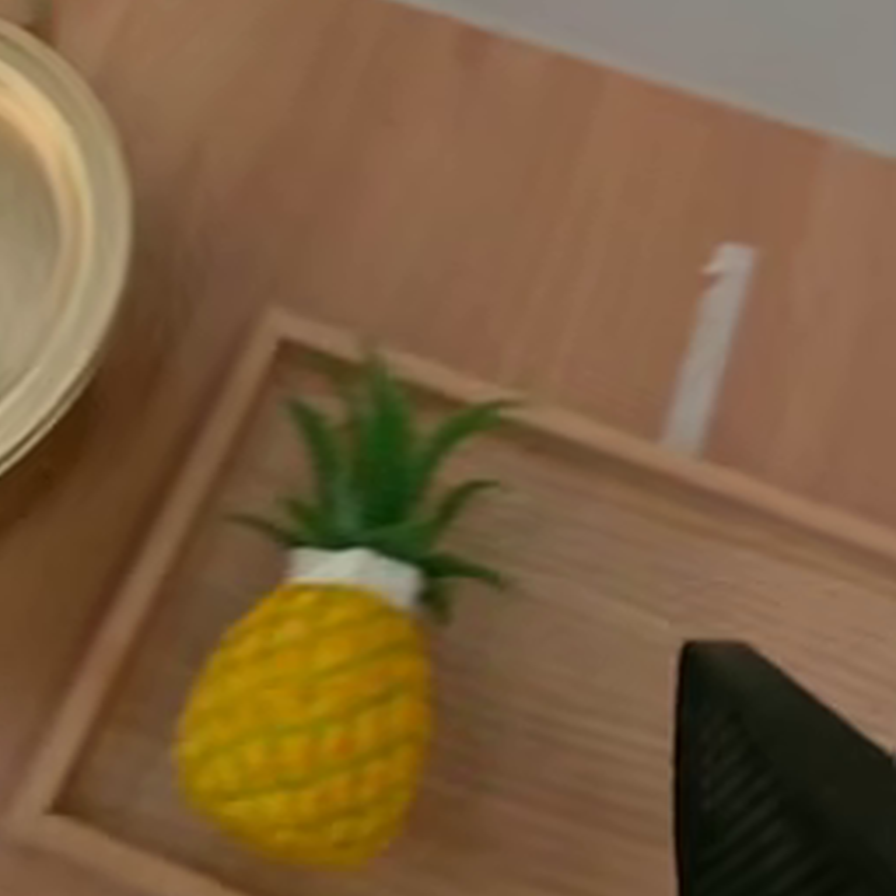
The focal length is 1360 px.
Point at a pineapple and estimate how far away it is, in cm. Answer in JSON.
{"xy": [299, 747], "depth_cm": 30.2}
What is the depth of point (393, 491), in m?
0.344
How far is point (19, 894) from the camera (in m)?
0.344
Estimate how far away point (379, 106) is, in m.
0.472
